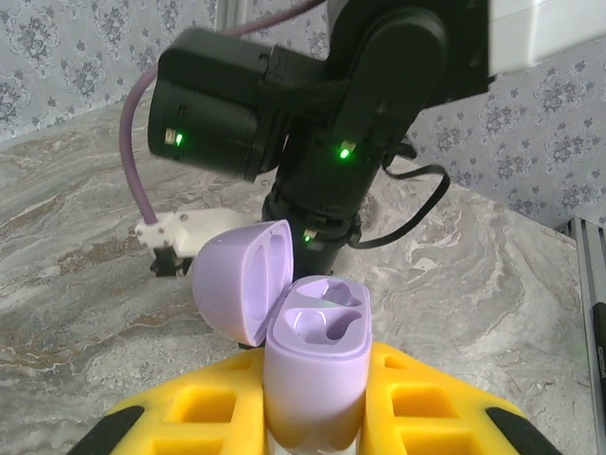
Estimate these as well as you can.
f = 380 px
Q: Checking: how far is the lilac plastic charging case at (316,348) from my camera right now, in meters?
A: 0.063 m
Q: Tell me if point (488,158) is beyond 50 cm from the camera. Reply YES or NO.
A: YES
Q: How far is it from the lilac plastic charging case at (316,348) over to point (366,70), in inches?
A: 5.0 in
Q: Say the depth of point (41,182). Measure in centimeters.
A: 41.9 cm
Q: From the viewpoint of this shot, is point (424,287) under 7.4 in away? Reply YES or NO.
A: NO
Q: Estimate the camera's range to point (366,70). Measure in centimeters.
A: 15.4 cm
